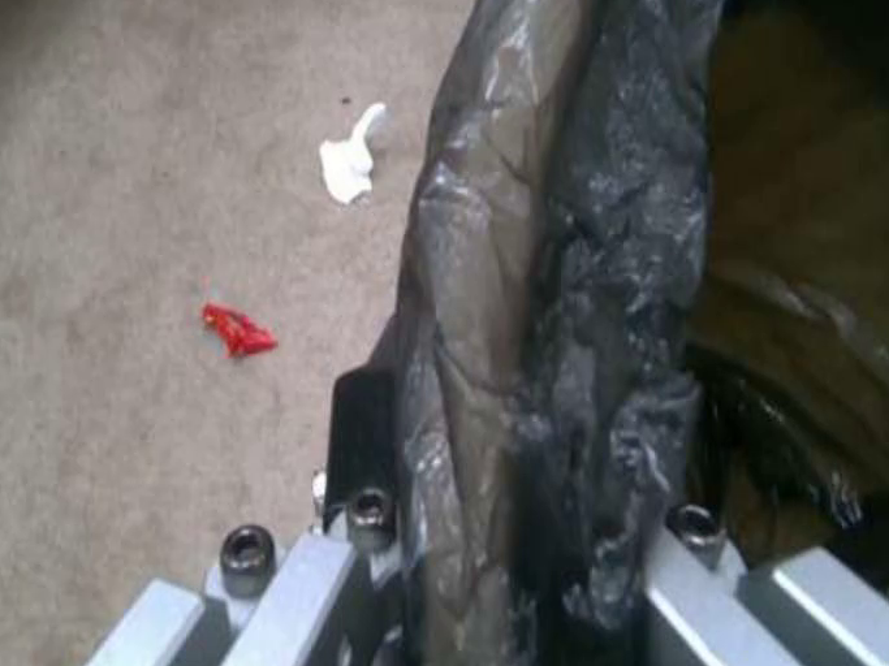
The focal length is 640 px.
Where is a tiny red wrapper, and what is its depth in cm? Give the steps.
Pixel: (238, 329)
Edge pixels: (202, 310), (262, 351)
Size in the image = √((262 − 202)² + (351 − 310)²) = 73 px
Physical size ≈ 7.9 cm
Depth = focal length × physical size / size in the image = 640 × 7.9 / 73 = 69.3 cm
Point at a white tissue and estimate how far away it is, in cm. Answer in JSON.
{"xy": [353, 154], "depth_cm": 80.7}
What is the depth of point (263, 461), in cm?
62.0
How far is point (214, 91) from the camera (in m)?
0.906
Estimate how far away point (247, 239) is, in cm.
76.5
